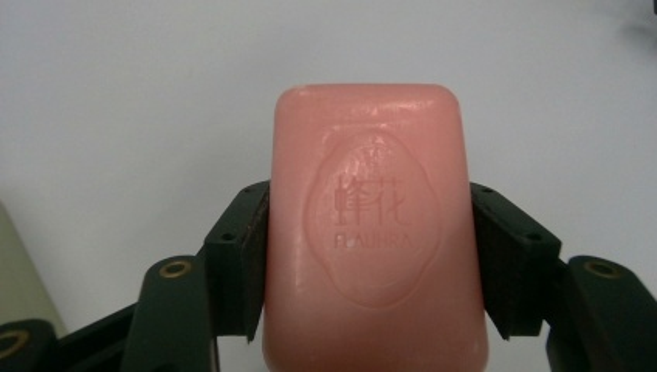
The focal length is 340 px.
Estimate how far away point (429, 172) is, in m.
0.082
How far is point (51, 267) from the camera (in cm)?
16.0
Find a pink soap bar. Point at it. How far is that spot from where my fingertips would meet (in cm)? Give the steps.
Where the fingertips would meet: at (357, 208), depth ≈ 11.4 cm
Pink soap bar: at (375, 307), depth ≈ 7.5 cm
Forward = object depth - fingertip depth = 7.5 - 11.4 = -3.9 cm
Right of the fingertips ≈ 0.1 cm
Down from the fingertips ≈ 2.0 cm
Straight-line distance = sqrt(forward^2 + right^2 + down^2) = sqrt((-3.9)^2 + 0.1^2 + 2.0^2) = 4.4 cm
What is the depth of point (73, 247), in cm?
16.3
